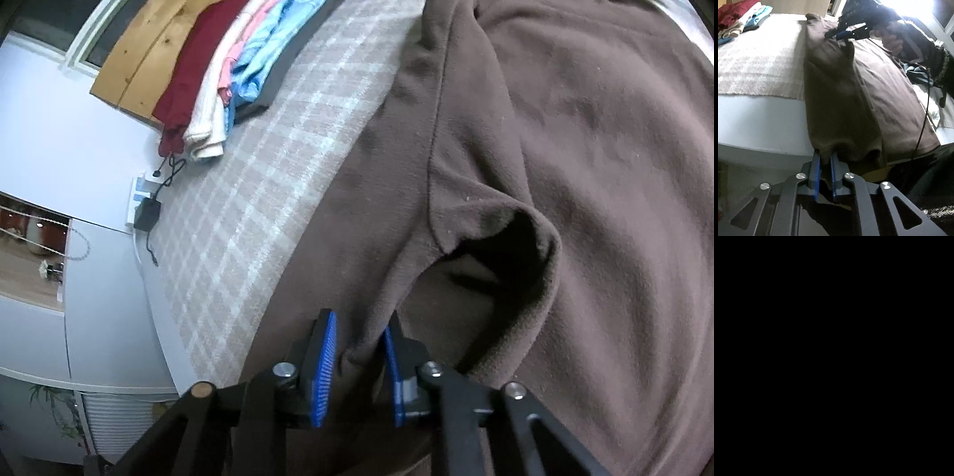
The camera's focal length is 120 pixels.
- The checked bed cover at [747, 68] from point [838, 102], distance?
- 0.209 meters
- Tell me the distance from the viewpoint to the checked bed cover at [747, 68].
- 0.183 meters
- As seen in the photo, which lies farther from the camera: point [838, 102] or the brown garment at [875, 91]?
- the brown garment at [875, 91]
- Tell me the distance from the camera to point [911, 120].
- 0.243 meters
- Can you tell how far point [850, 104] is from the camera?
- 0.175 meters
- Does the camera see point [810, 136] from a shorter distance than point [920, 75]?
- yes
